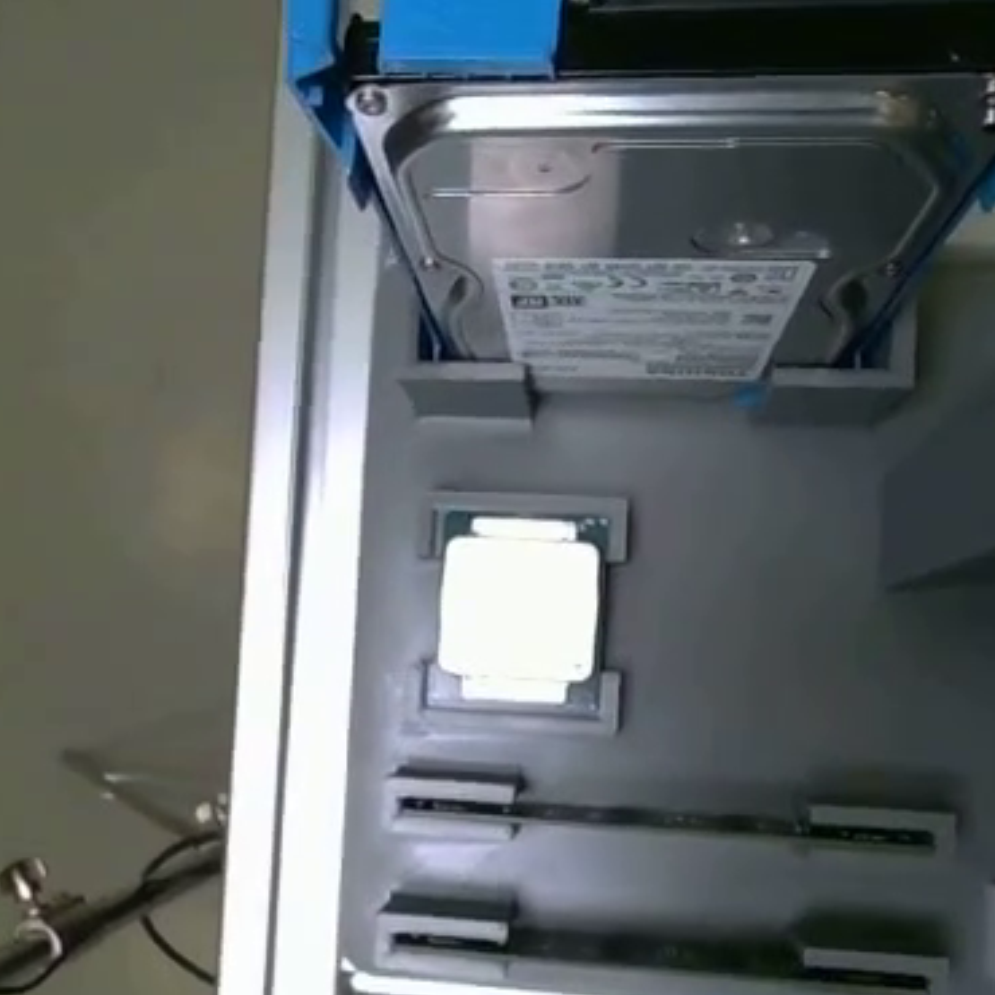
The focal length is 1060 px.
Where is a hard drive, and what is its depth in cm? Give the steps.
Location: (601, 232)
Endpoints: (396, 235), (947, 226)
Span in the image = sqrt((947 - 396)^2 + (235 - 226)^2) = 551 px
Physical span: about 9.8 cm
Distance from the camera = focal length * physical span / span in the image = 1060 * 9.8 / 551 = 18.9 cm
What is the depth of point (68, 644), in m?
1.231
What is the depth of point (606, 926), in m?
0.291
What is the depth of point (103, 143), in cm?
124.6
